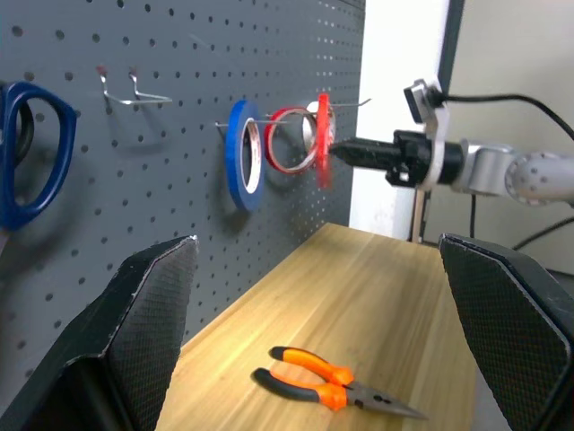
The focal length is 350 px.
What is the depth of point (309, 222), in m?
0.634
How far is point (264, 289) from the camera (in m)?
0.505
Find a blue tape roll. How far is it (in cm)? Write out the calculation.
Location: (246, 192)
Endpoints: (244, 101), (244, 209)
Size in pixels = 209 − 101 = 108 px
Real size ≈ 10.9 cm
Depth = focal length × real size ÷ size in pixels = 350 × 10.9 ÷ 108 = 35.3 cm
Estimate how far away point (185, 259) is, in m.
0.096
